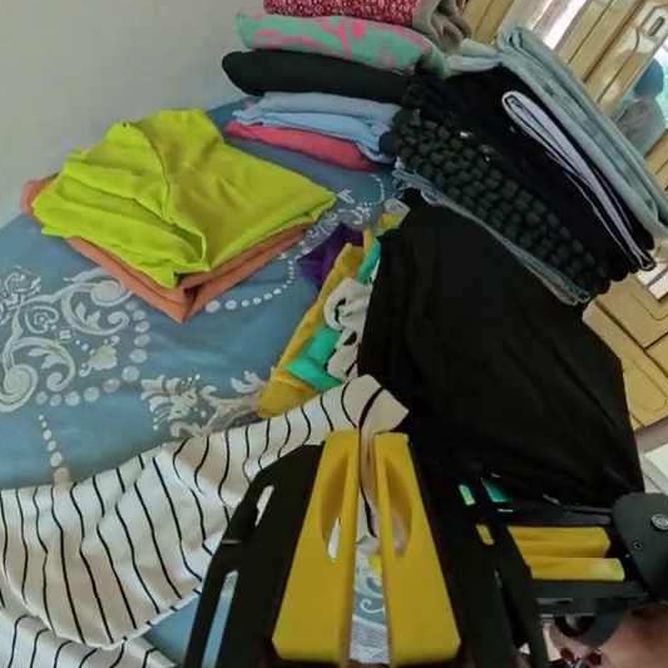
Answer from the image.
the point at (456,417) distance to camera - 297 millimeters
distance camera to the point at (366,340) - 327 millimeters
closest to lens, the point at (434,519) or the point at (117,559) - the point at (434,519)
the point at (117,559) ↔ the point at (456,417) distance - 362 millimeters
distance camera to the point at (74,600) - 225 millimeters
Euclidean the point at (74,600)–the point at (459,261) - 544 millimeters
